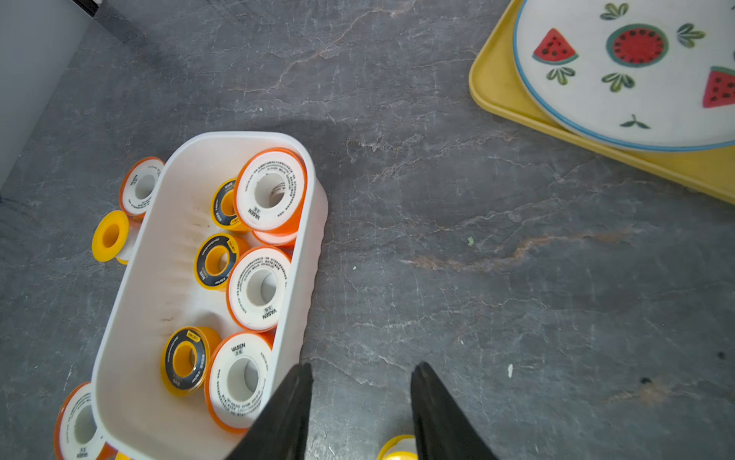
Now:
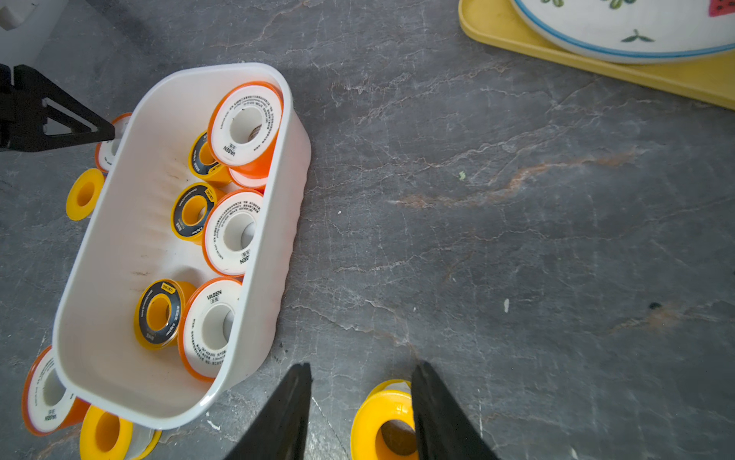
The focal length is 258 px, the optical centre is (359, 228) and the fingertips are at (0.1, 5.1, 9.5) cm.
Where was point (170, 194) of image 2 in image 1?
[193, 242]
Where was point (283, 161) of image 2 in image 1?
[307, 233]
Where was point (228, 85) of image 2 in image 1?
[252, 149]
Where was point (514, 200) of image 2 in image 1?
[519, 269]
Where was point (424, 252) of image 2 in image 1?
[434, 313]
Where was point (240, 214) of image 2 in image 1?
[262, 270]
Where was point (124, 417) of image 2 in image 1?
out of view
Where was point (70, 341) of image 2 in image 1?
[107, 387]
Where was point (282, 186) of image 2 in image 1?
[306, 251]
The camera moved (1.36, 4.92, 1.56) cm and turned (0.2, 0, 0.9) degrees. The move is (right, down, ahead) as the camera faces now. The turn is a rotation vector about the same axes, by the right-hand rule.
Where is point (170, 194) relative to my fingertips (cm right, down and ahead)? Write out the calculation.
In image 1: (193, 242)
Lens distortion: small, but non-square pixels can throw off triangulation
Depth ~ 26.2 cm
Right of the camera ~ -19.2 cm
Down from the camera ~ -3.2 cm
Offset = (right, down, depth) - fingertips = (-19.2, -3.2, 26.2) - (0.1, 5.1, 9.5) = (-19.3, -8.3, 16.7) cm
Between the fingers? no
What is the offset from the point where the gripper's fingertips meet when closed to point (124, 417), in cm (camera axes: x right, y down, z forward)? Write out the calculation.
In image 1: out of view, so can't triangulate
Depth ~ 16.0 cm
Right of the camera ~ -14.7 cm
Down from the camera ~ 10.9 cm
Offset = (right, down, depth) - fingertips = (-14.7, 10.9, 16.0) - (0.1, 5.1, 9.5) = (-14.8, 5.8, 6.5) cm
Between the fingers? no
